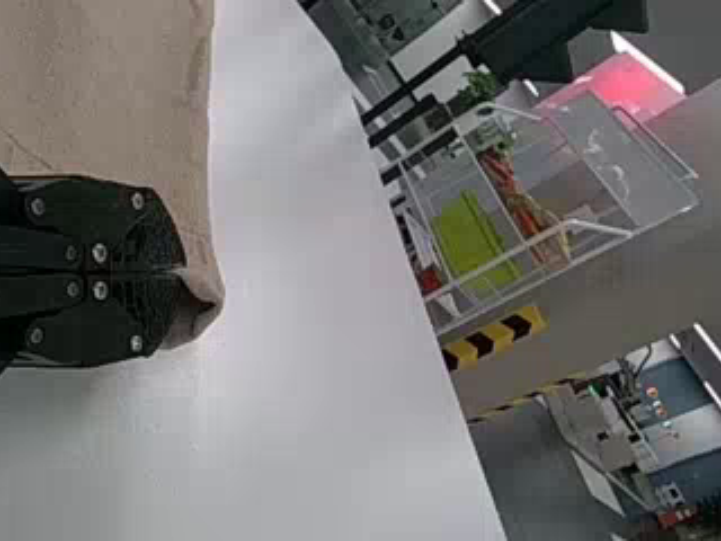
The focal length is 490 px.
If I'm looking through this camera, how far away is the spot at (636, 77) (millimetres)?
About 2703 millimetres.

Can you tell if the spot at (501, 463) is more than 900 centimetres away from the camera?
No

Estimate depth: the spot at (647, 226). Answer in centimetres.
About 167.4 centimetres.

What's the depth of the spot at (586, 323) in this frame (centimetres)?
Estimated at 231.7 centimetres.

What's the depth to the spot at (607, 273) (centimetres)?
Its depth is about 212.7 centimetres.

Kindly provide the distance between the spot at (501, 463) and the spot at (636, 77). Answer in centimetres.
260.4 centimetres

